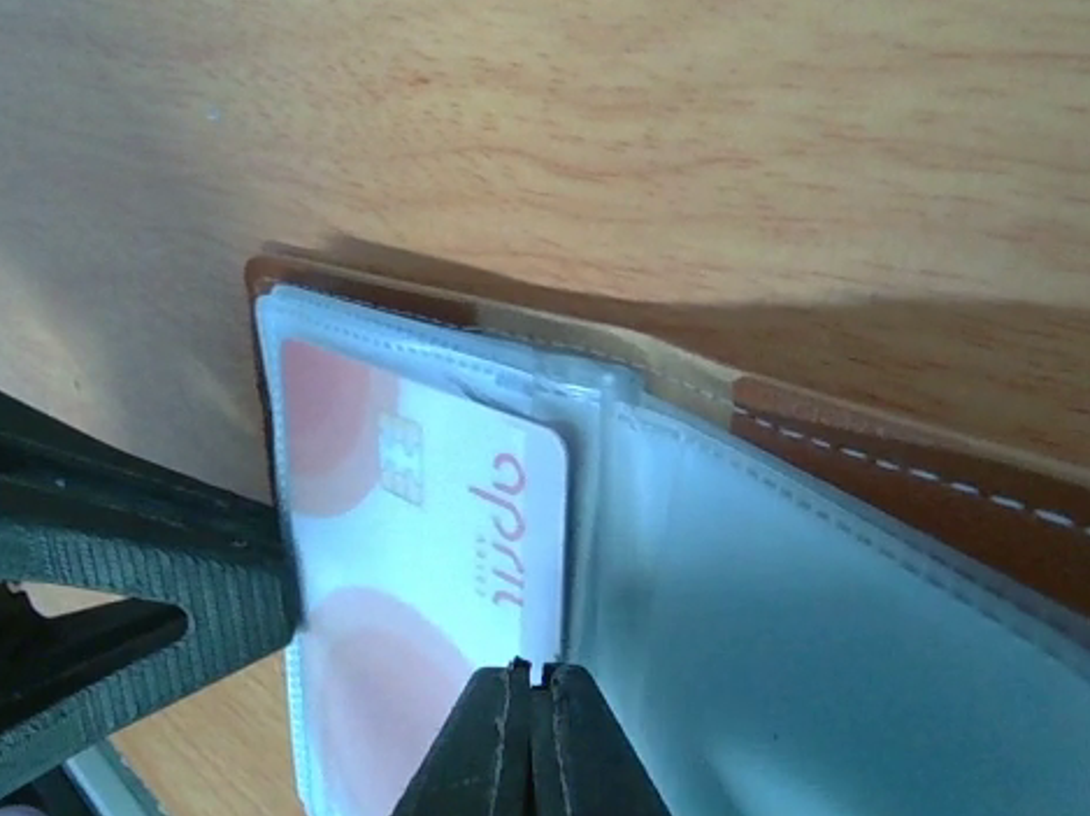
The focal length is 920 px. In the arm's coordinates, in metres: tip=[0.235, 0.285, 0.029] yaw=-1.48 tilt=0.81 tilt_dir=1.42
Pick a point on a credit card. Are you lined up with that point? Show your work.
Credit card: at (414, 538)
Spot straight below the gripper: (651, 644)
Error right in the image ≈ -0.026 m
Error up in the image ≈ 0.010 m
Image right, in the arm's axes = (cos(yaw), sin(yaw)) = (cos(-1.48), sin(-1.48)) = (0.091, -0.996)
Image up, in the arm's axes = (-sin(yaw), cos(yaw)) = (0.996, 0.091)
Move = error right · image right + error up · image up = -0.026 · (0.091, -0.996) + 0.010 · (0.996, 0.091) = (0.008, 0.027) m
Goal = tip + move = (0.235, 0.285) + (0.008, 0.027) = (0.243, 0.312) m
Distance to move = √(0.008² + 0.027²) = 0.028 m
Lined up (within 0.02 m)? 0.028 ≥ 0.02, so no
